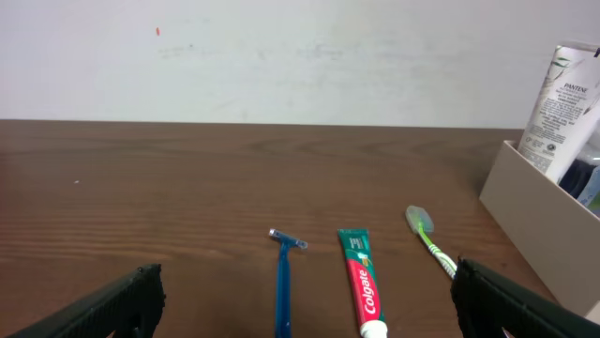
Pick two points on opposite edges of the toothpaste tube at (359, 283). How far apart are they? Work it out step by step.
Real size ≈ 2.3 cm
Edge pixels: (351, 285), (375, 280)
Size in the image = √((375 - 351)² + (285 - 280)²) = 25 px
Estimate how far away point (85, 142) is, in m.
0.521
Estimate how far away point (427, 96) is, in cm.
60.7
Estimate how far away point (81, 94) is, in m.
0.570
